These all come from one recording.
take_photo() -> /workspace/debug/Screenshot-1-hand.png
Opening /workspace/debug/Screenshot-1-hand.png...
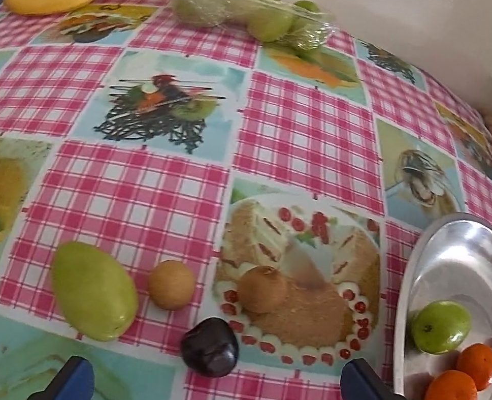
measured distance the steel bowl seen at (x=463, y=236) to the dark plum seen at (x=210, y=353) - 22.2 cm
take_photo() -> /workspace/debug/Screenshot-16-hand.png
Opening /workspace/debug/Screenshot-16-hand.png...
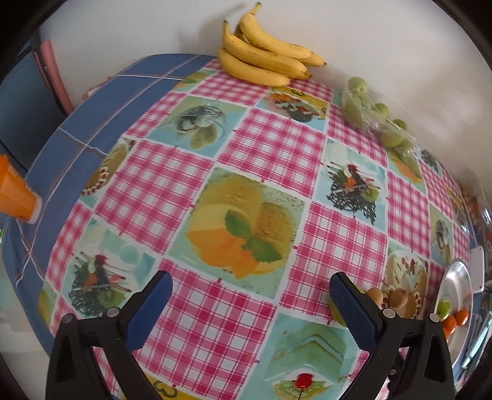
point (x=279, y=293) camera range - 17.1 cm
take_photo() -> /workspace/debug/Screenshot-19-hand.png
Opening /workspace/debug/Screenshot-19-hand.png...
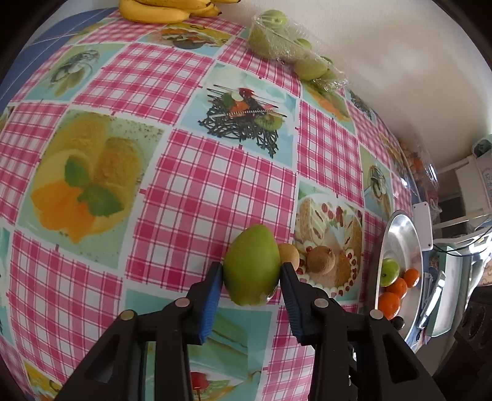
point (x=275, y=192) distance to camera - 16.5 cm
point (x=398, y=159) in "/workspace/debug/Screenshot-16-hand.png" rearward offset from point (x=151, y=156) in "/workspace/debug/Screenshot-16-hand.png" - 5.1 cm
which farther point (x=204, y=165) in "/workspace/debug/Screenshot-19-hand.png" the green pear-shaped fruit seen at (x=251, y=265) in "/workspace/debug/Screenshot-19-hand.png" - point (x=204, y=165) in "/workspace/debug/Screenshot-19-hand.png"
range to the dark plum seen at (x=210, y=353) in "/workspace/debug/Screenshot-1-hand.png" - 12.9 cm
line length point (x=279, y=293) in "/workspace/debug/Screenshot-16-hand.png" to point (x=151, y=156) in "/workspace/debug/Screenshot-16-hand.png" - 22.6 cm
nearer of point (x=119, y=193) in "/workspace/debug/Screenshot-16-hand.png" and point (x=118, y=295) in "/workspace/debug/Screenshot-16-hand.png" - point (x=118, y=295) in "/workspace/debug/Screenshot-16-hand.png"
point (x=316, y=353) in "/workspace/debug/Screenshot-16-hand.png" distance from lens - 14.7 cm
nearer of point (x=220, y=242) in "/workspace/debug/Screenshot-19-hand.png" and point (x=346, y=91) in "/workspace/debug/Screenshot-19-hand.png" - point (x=220, y=242) in "/workspace/debug/Screenshot-19-hand.png"
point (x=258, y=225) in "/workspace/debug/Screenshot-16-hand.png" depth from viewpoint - 19.5 cm
